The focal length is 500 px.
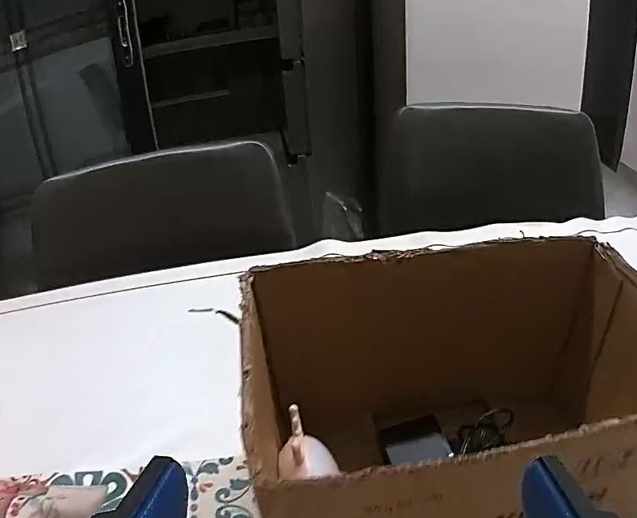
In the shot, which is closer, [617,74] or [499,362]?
[499,362]

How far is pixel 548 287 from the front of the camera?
1.021ft

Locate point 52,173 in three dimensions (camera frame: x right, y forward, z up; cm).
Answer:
(-84.2, 141.9, 29.6)

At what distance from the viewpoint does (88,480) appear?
337 millimetres

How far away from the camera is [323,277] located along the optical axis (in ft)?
0.957

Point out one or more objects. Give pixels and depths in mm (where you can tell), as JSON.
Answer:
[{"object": "black cable", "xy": [483, 424]}, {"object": "pale figurine", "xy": [308, 457], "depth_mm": 252}]

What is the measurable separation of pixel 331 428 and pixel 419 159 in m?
0.524

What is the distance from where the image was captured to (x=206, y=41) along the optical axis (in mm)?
2956

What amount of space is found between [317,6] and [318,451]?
4.704 ft

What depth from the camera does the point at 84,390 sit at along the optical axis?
0.427 metres

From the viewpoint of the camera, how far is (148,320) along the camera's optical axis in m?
0.511

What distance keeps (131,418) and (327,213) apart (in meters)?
1.411

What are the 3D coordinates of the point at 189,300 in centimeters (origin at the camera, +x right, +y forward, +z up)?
(-14.2, 53.7, -4.3)

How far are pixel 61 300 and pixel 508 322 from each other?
20.09 inches

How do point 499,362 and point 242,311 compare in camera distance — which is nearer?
point 242,311

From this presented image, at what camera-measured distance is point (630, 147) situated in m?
2.529

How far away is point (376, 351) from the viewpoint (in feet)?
1.062

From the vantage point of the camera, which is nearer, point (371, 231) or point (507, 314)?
point (507, 314)
